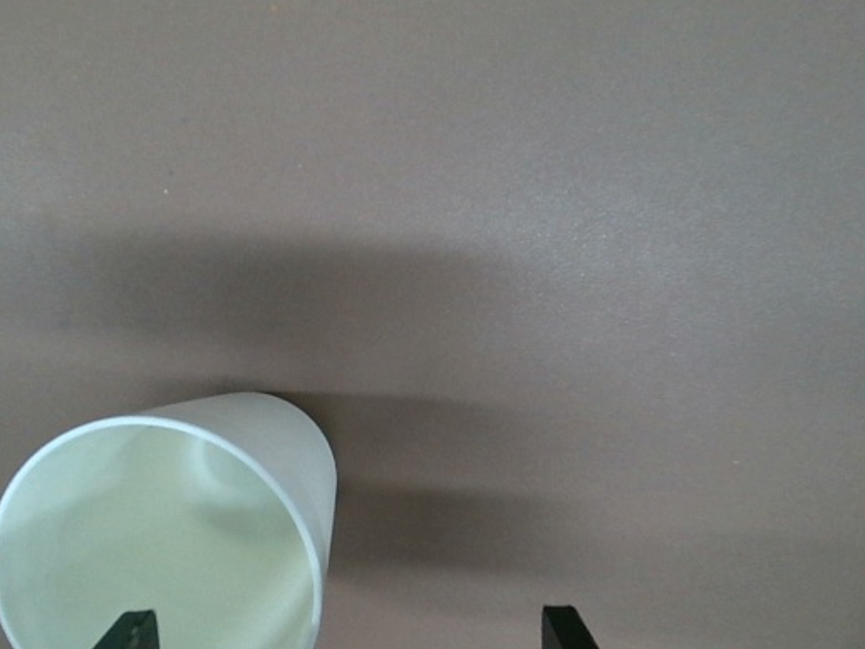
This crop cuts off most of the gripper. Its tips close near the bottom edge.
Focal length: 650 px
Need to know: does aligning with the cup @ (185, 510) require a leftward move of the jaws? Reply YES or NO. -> YES
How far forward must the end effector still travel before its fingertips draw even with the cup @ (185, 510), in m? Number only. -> 0.052
